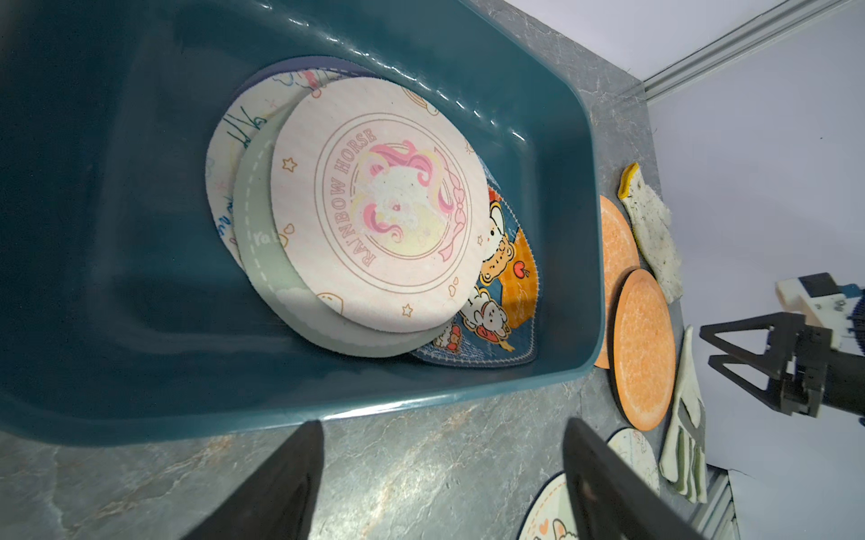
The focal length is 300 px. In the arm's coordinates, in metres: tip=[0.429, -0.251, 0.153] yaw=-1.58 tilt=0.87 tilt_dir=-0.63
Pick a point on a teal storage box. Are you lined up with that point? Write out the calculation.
Teal storage box: at (145, 347)
Where the gripper would land if lowered straight down: (362, 402)
Offset right in the image: about -0.089 m
Offset up in the image: about 0.024 m
Image right, in the arm's axes = (cos(yaw), sin(yaw)) = (cos(-1.58), sin(-1.58)) = (-0.009, -1.000)
Image up, in the arm's axes = (-sin(yaw), cos(yaw)) = (1.000, -0.009)
Move = offset right * image right + offset up * image up = -0.089 * (-0.009, -1.000) + 0.024 * (1.000, -0.009) = (0.025, 0.089) m
Target = tip + move = (0.429, -0.251) + (0.025, 0.089) = (0.454, -0.162) m
Distance to move = sqrt(0.025^2 + 0.089^2) = 0.092 m
Lined up (within 0.02 m)? 0.092 >= 0.02, so no
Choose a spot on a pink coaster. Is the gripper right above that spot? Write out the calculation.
Pink coaster: at (380, 181)
Where the gripper would land if lowered straight down: (362, 402)
Offset right in the image: about 0.024 m
Offset up in the image: about 0.129 m
Image right, in the arm's axes = (cos(yaw), sin(yaw)) = (cos(-1.58), sin(-1.58)) = (-0.009, -1.000)
Image up, in the arm's axes = (-sin(yaw), cos(yaw)) = (1.000, -0.009)
Move = offset right * image right + offset up * image up = 0.024 * (-0.009, -1.000) + 0.129 * (1.000, -0.009) = (0.129, -0.025) m
Target = tip + move = (0.429, -0.251) + (0.129, -0.025) = (0.558, -0.276) m
Distance to move = sqrt(0.129^2 + (-0.025)^2) = 0.131 m
Lined up (within 0.02 m)? 0.131 >= 0.02, so no
